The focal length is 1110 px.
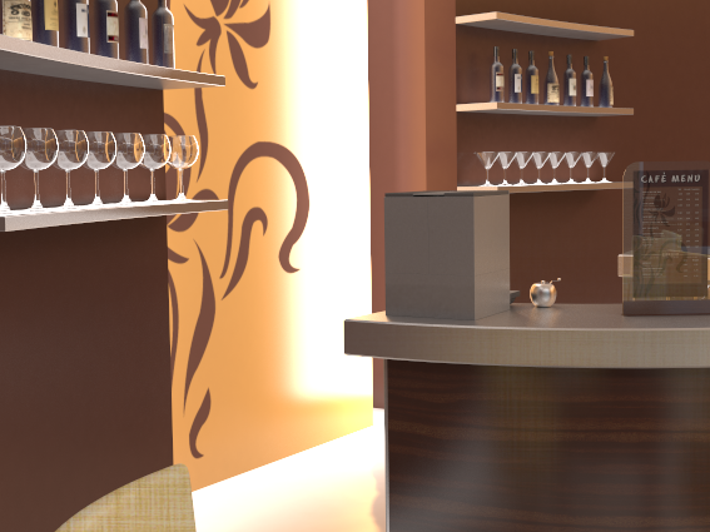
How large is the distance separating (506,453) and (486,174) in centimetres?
299

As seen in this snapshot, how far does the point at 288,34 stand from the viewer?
18.8 feet

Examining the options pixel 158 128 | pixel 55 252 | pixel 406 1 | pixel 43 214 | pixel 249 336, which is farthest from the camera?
pixel 406 1

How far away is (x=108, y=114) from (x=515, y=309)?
1453mm

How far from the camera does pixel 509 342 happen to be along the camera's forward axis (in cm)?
283

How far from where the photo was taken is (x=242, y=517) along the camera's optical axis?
485 centimetres

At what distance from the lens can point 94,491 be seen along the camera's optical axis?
3537mm

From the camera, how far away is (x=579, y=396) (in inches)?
112

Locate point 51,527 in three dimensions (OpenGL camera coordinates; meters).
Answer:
(-0.90, -0.78, -3.31)

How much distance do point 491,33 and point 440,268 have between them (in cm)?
319

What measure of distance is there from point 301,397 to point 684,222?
3.28 meters

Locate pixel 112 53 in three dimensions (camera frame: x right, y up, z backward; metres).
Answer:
(-0.73, 0.64, -3.31)

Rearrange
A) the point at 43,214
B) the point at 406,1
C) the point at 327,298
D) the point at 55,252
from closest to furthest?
1. the point at 43,214
2. the point at 55,252
3. the point at 327,298
4. the point at 406,1

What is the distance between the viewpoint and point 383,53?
22.3ft

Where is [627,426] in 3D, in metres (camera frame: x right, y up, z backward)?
(0.69, -0.41, -2.85)

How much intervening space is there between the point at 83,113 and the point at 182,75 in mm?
333

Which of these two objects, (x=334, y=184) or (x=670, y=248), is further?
(x=334, y=184)

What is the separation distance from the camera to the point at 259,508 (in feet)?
16.3

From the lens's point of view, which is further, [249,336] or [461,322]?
[249,336]

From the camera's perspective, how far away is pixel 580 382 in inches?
112

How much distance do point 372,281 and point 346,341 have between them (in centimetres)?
395

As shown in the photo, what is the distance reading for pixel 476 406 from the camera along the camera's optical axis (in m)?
2.92
